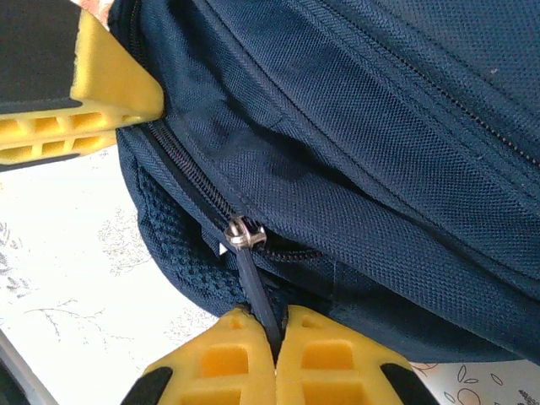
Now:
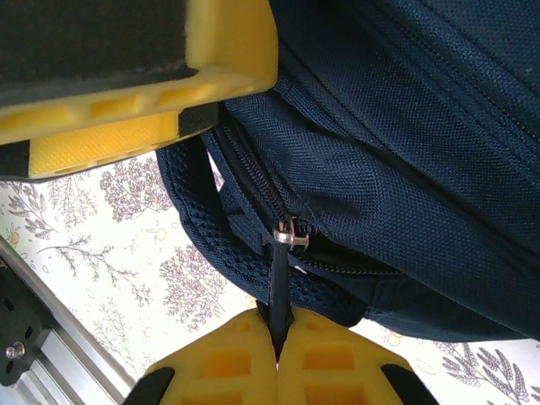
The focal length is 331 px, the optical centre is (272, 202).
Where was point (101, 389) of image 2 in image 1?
out of view
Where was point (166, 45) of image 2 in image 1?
moved
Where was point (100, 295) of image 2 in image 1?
[89, 367]
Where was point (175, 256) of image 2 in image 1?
[182, 315]
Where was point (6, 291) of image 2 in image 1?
out of view
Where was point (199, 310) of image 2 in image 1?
hidden
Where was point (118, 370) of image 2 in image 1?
out of view
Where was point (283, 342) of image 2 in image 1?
on the gripper
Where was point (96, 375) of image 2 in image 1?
out of view
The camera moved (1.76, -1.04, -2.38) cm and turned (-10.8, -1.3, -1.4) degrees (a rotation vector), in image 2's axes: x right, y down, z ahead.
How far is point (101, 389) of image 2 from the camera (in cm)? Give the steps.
Same point in image 1: out of view, so can't triangulate
Depth by eye: about 24.9 cm
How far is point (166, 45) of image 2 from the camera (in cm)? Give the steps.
Same point in image 1: it moved, so can't triangulate
Depth by eye: about 4.5 cm
